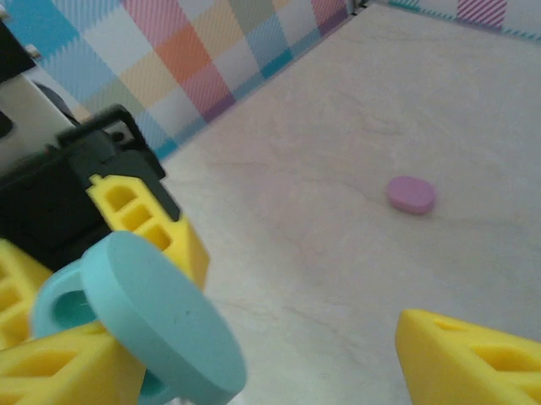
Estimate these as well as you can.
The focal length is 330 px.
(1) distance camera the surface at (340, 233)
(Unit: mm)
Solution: About 452mm
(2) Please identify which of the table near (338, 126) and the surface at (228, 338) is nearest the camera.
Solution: The surface at (228, 338)
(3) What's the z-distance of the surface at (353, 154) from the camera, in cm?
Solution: About 51.5cm
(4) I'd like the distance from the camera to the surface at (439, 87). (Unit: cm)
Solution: About 52.2cm
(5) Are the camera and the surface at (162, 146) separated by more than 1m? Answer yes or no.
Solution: No
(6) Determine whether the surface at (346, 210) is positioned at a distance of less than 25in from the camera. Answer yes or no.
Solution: Yes
